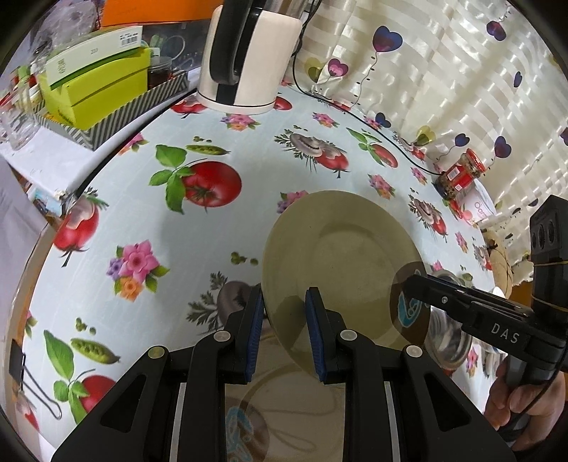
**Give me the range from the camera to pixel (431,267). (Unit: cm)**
27.6 centimetres

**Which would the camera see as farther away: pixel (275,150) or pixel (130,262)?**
pixel (275,150)

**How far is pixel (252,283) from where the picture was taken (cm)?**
18.8 centimetres

